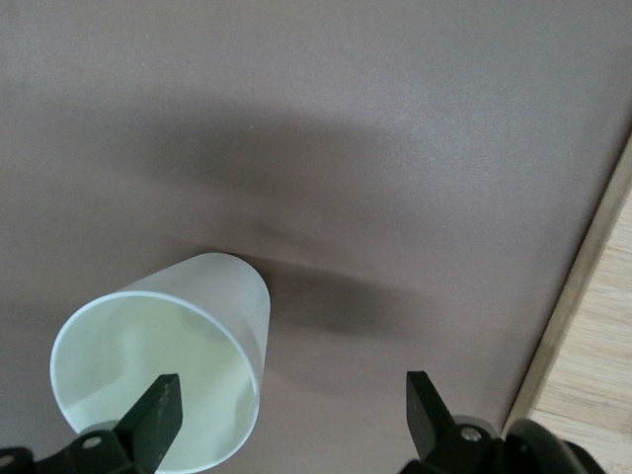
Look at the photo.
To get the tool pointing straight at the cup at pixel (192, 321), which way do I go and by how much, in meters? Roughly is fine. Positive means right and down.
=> [-0.06, -0.01]
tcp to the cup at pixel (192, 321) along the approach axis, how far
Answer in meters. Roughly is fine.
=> 0.05
